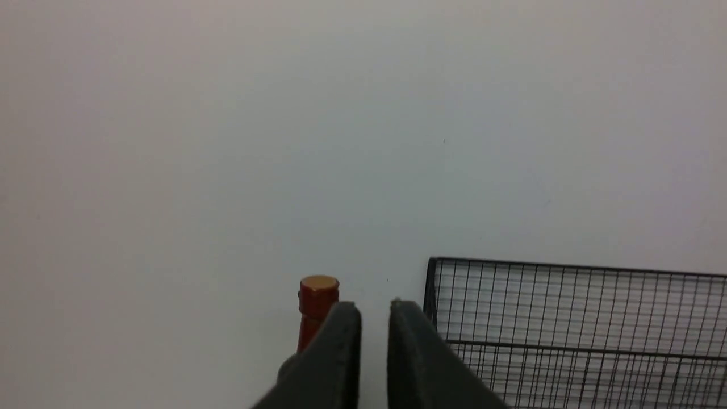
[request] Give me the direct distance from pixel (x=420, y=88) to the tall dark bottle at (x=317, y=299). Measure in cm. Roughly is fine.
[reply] 22 cm
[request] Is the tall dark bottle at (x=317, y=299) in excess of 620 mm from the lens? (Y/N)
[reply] N
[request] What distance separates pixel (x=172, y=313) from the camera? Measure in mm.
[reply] 534 mm
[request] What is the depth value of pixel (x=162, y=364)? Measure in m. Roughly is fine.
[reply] 0.55 m
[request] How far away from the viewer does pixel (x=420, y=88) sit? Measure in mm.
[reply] 477 mm
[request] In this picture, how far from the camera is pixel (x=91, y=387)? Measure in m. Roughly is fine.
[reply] 0.56 m
